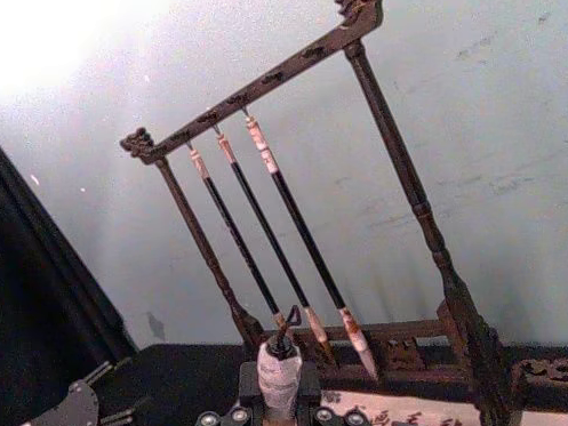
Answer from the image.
the handle located at (280, 374) camera depth ... 5.4 inches
point-to-point distance pixel (370, 392)–pixel (485, 236) ... 8.1 inches
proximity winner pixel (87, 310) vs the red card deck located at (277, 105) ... not found
pixel (25, 58) depth (from camera) ... 29.7 inches
